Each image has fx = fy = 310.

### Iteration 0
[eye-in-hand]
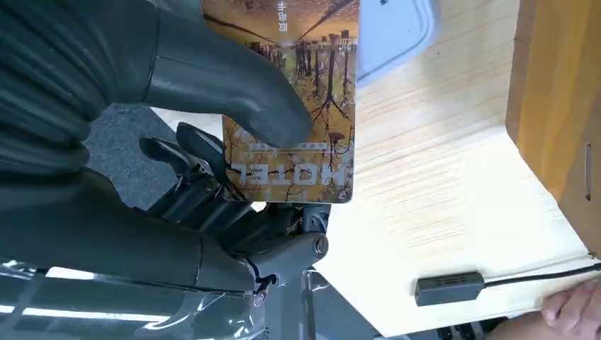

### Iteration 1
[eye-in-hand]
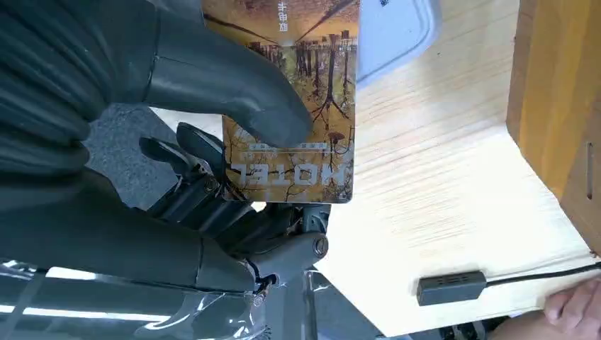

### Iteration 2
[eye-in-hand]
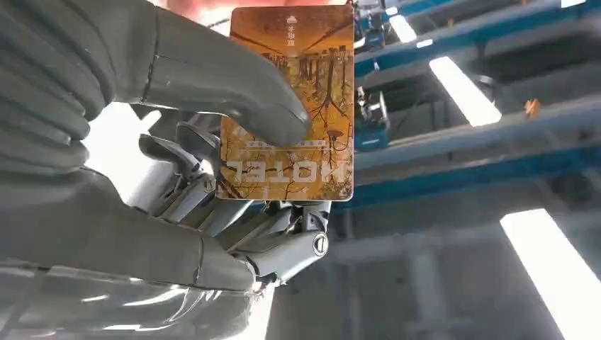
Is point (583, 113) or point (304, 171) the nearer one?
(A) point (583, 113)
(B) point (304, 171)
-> (B)
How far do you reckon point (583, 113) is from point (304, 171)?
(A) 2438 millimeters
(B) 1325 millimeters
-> (A)
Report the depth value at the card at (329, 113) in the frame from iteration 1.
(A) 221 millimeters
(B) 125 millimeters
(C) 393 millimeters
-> (B)
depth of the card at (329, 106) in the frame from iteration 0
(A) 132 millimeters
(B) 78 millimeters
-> (A)
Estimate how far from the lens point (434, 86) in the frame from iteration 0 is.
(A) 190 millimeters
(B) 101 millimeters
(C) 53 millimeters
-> (A)
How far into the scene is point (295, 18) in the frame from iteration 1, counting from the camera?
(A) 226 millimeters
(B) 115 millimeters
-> (B)
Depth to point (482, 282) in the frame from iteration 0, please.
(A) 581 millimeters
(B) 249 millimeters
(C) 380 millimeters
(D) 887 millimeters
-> (C)
